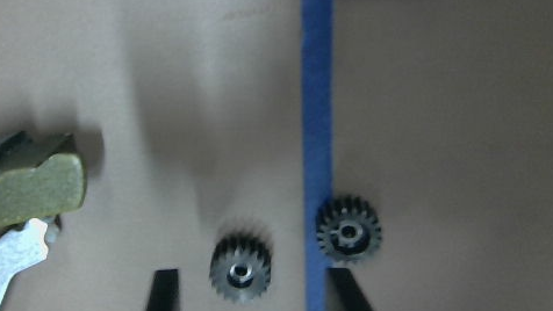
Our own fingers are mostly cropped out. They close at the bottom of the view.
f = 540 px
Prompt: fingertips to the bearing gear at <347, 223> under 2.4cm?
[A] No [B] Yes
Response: [A]

